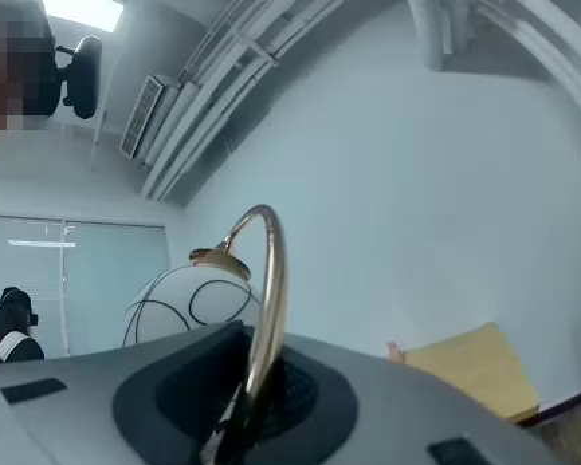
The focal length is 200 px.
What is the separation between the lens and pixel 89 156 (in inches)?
56.59

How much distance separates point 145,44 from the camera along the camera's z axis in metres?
0.891

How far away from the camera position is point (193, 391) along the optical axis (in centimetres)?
6.4

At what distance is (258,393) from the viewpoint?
0.241 ft

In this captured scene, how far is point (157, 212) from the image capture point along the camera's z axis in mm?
1854

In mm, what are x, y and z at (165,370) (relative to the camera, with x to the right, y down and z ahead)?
(-40, 49, 54)

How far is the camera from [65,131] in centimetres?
101.0

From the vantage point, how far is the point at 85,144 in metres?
1.305

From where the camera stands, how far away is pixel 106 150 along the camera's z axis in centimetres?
155.6

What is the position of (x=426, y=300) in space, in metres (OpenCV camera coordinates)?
(0.381, 0.187, 0.525)

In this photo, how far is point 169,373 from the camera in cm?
5.4
